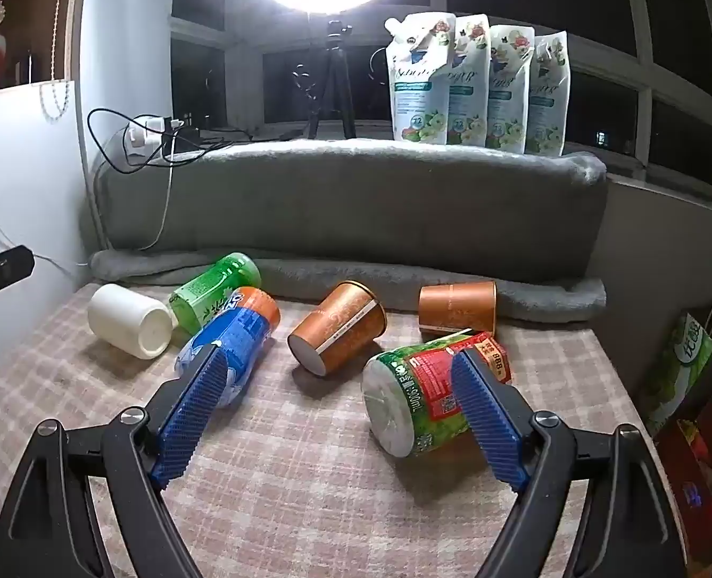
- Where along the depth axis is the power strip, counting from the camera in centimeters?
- 41.0 centimetres
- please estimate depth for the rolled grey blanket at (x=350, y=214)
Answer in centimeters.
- 40.8 centimetres
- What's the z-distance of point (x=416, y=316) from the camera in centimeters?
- 40.3 centimetres
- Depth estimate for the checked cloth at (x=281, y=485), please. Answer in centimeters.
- 20.9 centimetres
